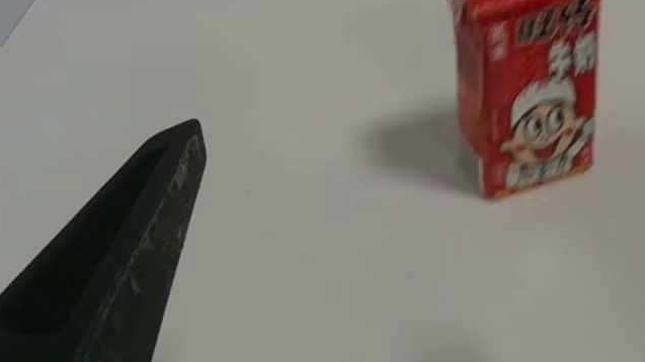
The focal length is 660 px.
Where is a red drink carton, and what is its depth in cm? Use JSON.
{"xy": [522, 1], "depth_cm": 21.1}
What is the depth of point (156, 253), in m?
0.10
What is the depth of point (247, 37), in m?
0.39
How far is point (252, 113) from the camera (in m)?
0.33
